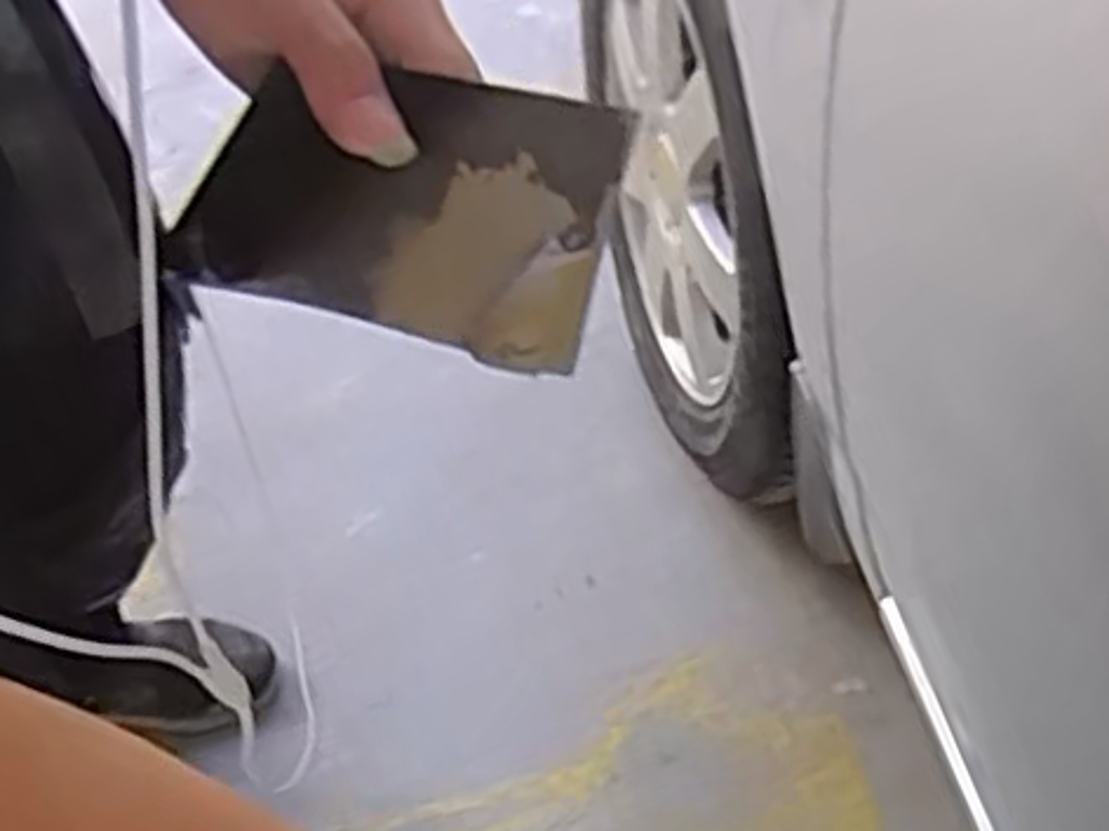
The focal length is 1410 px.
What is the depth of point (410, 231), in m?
0.383
